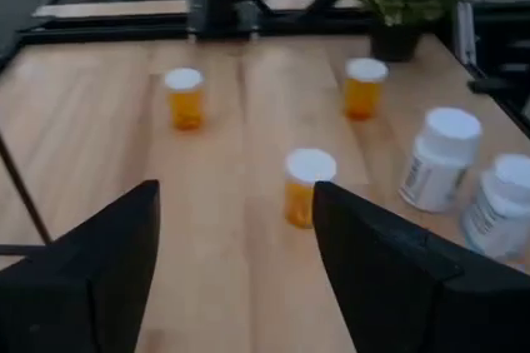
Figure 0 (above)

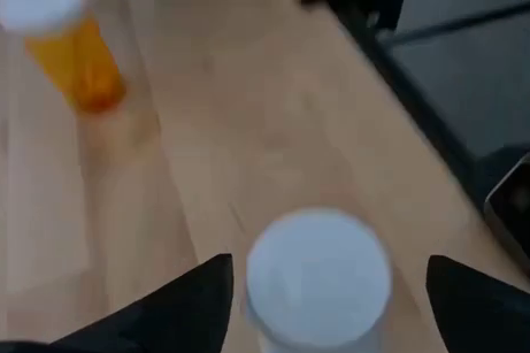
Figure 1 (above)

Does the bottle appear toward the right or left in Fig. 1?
left
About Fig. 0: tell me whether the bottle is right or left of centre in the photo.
right
